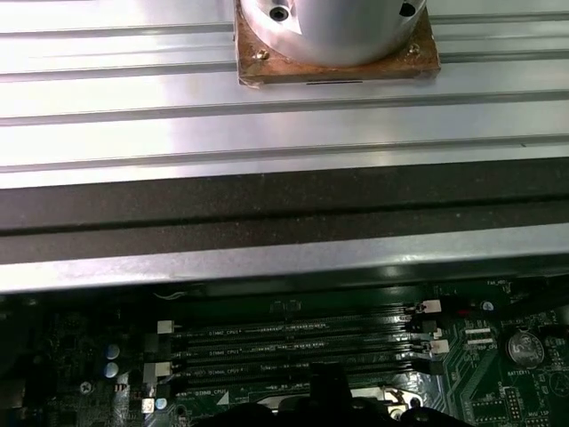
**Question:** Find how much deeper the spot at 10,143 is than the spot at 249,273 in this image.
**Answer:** Roughly 8 inches

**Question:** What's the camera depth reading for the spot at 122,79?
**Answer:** Roughly 11 inches

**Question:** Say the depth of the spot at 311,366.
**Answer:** Roughly 8 inches

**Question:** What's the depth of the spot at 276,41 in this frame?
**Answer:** Roughly 10 inches

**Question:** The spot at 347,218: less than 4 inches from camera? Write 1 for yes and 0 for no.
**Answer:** 1

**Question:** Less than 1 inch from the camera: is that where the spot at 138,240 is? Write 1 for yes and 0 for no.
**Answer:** 0

